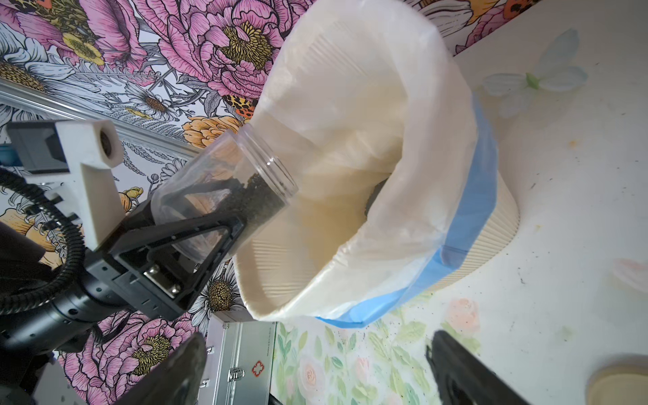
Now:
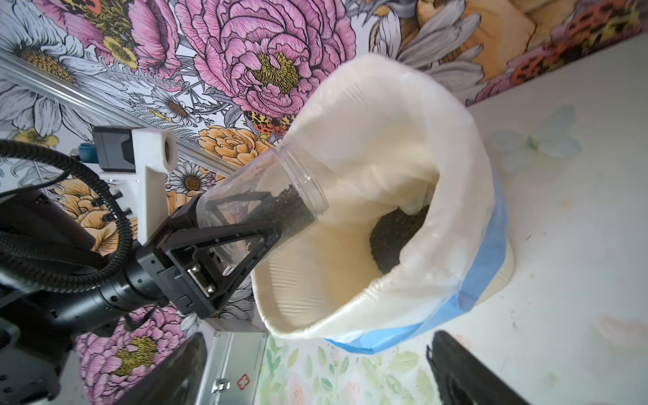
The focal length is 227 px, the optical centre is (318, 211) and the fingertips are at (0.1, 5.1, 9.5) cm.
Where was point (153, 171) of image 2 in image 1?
[93, 168]
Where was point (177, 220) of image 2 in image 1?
[132, 219]
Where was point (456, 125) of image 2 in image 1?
[420, 43]
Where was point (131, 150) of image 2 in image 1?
[60, 147]
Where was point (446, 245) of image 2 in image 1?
[419, 194]
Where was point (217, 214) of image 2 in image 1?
[178, 208]
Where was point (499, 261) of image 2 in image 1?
[489, 207]
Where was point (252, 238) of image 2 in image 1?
[215, 230]
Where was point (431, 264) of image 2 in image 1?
[404, 218]
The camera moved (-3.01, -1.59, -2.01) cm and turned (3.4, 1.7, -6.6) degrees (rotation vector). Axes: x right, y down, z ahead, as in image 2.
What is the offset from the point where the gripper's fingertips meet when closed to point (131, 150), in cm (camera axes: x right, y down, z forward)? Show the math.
Match in image 1: (60, 147)
Lens distortion: small
Corrected for the turn = (60, 147) rotated by (-3.4, -1.7, 6.6) degrees = (58, 130)
Parallax in x = 58 - 131 = -73 px
Pixels from centre = 58 - 318 = -260 px
Depth = (focal length · move right - pixels from centre · move ahead) / parallax = (227 · (-3.01) - (-260) · (-2.01)) / (-73) = (-683.27 - 522.6) / (-73) = -1205.87 / (-73) = 16.5 cm
Right of the camera ≈ -13.6 cm
Down from the camera ≈ -4.2 cm
Offset = (right, down, depth) - fingertips = (-13.6, -4.2, 16.5) - (0.1, 5.1, 9.5) = (-13.7, -9.3, 7.0) cm
If I closed now, would that point be between the fingertips? no
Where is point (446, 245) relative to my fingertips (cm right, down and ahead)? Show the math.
Match in image 1: (419, 194)
Lens distortion: small
Corrected for the turn = (419, 194) rotated by (-3.4, -1.7, 6.6) degrees = (411, 219)
Parallax in x = 411 - 446 = -35 px
Pixels from centre = 411 - 318 = 93 px
Depth = (focal length · move right - pixels from centre · move ahead) / parallax = (227 · (-3.01) - 93 · (-2.01)) / (-35) = (-683.27 - (-186.93)) / (-35) = -496.34 / (-35) = 14.2 cm
Right of the camera = (x - centre x) · depth / focal length = (446 - 318) · 14.2 / 227 = 8.0 cm
Down from the camera = (y - centre y) · depth / focal length = (245 - 211) · 14.2 / 227 = 2.1 cm
Offset = (right, down, depth) - fingertips = (8.0, 2.1, 14.2) - (0.1, 5.1, 9.5) = (7.9, -3.0, 4.7) cm
If I closed now, would that point be between the fingertips? no
